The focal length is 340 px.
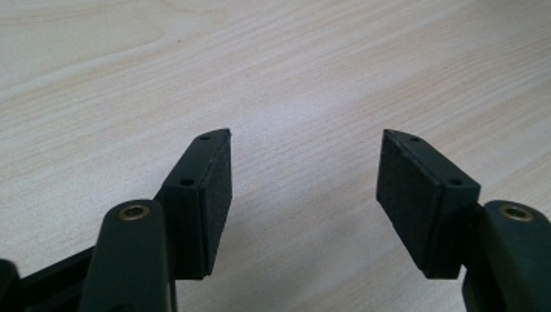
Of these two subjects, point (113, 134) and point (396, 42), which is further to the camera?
point (396, 42)

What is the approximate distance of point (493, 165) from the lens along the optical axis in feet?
0.45

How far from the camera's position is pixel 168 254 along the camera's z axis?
63mm

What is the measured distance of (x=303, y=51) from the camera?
0.15m

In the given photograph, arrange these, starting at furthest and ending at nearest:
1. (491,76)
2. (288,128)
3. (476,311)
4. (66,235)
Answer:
(491,76) > (288,128) > (66,235) > (476,311)

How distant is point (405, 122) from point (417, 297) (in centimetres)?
7.0

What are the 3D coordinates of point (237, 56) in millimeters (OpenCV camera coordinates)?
(-17, -45, 150)

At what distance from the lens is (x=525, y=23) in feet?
0.58

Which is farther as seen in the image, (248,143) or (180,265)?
(248,143)

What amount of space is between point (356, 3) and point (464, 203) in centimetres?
13.4

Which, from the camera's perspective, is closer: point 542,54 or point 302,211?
point 302,211

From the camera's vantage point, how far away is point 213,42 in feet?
0.50

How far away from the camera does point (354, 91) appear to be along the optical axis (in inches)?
5.78

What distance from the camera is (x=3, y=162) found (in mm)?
121

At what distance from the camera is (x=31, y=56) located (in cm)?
14.2

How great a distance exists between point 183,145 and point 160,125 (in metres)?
0.01

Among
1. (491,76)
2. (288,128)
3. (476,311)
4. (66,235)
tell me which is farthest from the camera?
(491,76)

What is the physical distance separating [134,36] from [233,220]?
3.79 inches

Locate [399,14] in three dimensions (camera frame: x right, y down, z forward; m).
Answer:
(0.064, -0.073, 0.171)

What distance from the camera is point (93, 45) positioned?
0.15 meters

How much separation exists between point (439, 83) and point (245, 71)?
0.293 ft

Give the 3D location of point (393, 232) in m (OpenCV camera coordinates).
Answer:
(0.043, 0.028, 0.120)
